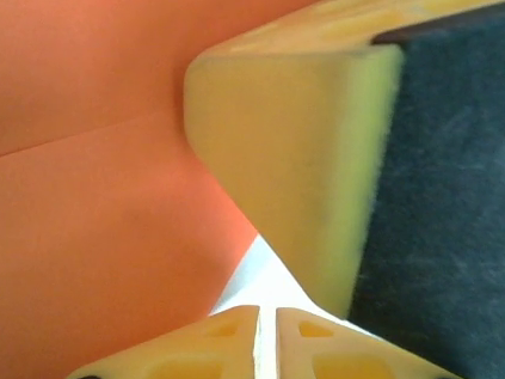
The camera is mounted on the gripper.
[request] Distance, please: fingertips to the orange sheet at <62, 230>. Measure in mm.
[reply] About 45mm straight-line.
